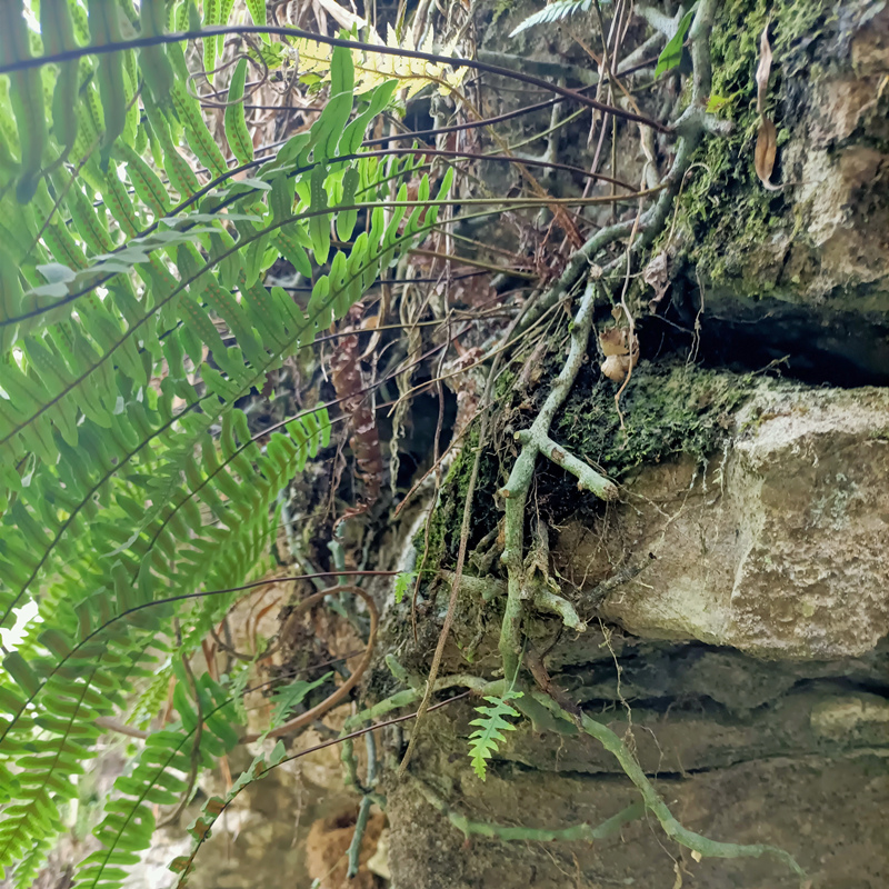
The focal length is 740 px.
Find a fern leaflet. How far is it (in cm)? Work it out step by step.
Location: (490, 730)
Edge pixels: (475, 771), (510, 689)
Span in the image = √((510 - 475)² + (771 - 689)²) = 89 px
True span ≈ 5.5 cm
Depth = focal length × true span / span in the image = 740 × 5.5 / 89 = 45.7 cm
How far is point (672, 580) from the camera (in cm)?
49.8
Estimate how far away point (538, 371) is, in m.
0.58
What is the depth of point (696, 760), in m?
0.59
